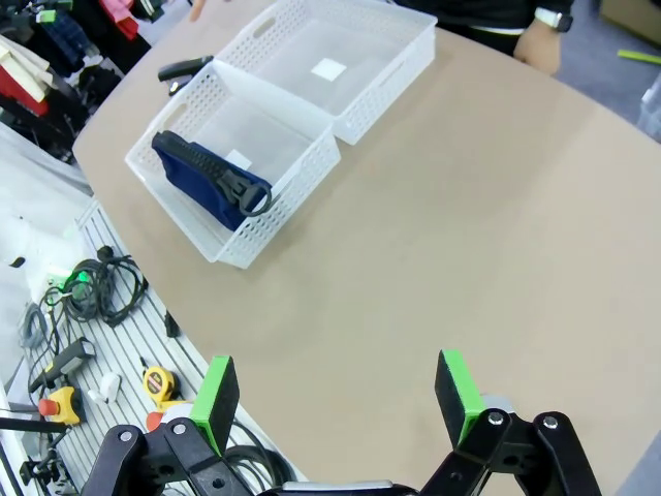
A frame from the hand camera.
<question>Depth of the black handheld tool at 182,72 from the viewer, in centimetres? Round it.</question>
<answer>62 cm</answer>
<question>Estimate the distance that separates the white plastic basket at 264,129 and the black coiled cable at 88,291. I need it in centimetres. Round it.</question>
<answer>56 cm</answer>
